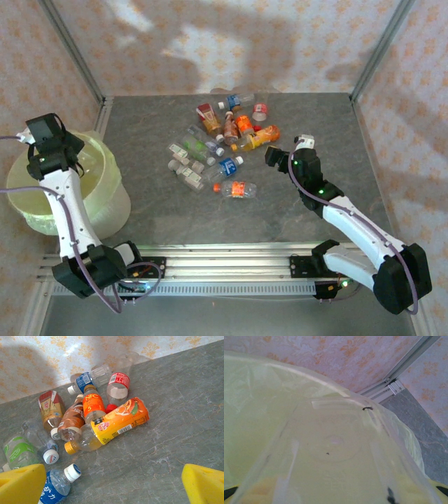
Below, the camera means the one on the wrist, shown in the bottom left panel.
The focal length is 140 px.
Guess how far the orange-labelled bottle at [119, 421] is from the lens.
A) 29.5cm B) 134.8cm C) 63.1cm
A) 29.5cm
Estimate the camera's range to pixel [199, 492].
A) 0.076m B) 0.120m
A) 0.076m
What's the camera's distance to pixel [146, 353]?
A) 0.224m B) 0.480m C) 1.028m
B) 0.480m
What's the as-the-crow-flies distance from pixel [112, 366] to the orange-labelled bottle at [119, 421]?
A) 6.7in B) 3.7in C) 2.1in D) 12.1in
D) 12.1in
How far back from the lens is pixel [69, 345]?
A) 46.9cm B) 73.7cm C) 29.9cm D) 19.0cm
A) 46.9cm
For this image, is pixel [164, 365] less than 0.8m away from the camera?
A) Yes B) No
A) Yes
